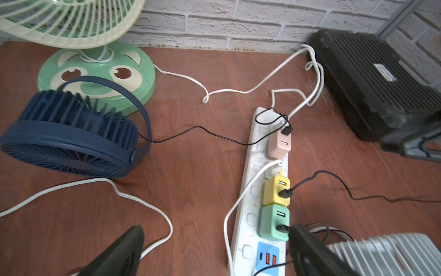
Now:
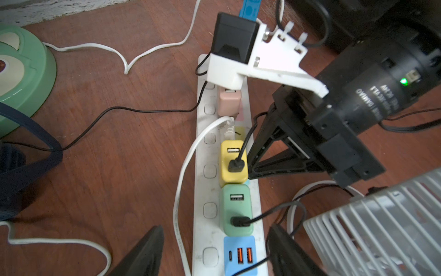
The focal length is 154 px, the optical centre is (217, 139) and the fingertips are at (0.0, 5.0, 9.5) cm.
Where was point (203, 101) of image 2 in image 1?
[259, 142]
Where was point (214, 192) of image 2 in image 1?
[255, 207]
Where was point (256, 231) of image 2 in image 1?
[281, 246]
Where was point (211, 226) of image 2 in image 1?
[251, 230]
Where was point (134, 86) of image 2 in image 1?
[206, 112]
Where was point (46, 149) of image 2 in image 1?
[145, 138]
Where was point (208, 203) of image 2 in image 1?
[251, 214]
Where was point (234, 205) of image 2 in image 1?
[279, 218]
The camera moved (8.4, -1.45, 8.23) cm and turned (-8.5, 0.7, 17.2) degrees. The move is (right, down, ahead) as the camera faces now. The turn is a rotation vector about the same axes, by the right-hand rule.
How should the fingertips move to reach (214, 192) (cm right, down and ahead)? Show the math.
In image 1: (255, 207)
Lens distortion: small
Corrected for the turn = (255, 207) rotated by (8.5, -0.7, -17.2) degrees = (266, 168)
Shift in x = 266 - 214 = 52 px
Pixels from centre = 266 - 217 = 49 px
Depth = (focal length * move right - pixels from centre * move ahead) / shift = (154 * 8.4 - 49 * 8.23) / 52 = (1293.6 - 403.27) / 52 = 890.33 / 52 = 17.1 cm
Right of the camera: about -0.4 cm
Down from the camera: about 5.4 cm
From the fingertips = (right, down, depth) - fingertips = (-0.4, 5.4, 17.1) - (0.0, 5.0, 9.5) = (-0.4, 0.4, 7.6) cm
Is that point where the fingertips would close? no
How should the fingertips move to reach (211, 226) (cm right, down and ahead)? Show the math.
In image 1: (251, 230)
Lens distortion: small
Corrected for the turn = (251, 230) rotated by (8.5, -0.7, -17.2) degrees = (267, 189)
Shift in x = 267 - 211 = 56 px
Pixels from centre = 267 - 217 = 50 px
Depth = (focal length * move right - pixels from centre * move ahead) / shift = (154 * 8.4 - 50 * 8.23) / 56 = (1293.6 - 411.5) / 56 = 882.1 / 56 = 15.8 cm
Right of the camera: about -0.7 cm
Down from the camera: about 8.3 cm
From the fingertips = (right, down, depth) - fingertips = (-0.7, 8.3, 15.8) - (0.0, 5.0, 9.5) = (-0.7, 3.3, 6.3) cm
Is that point where the fingertips would close? no
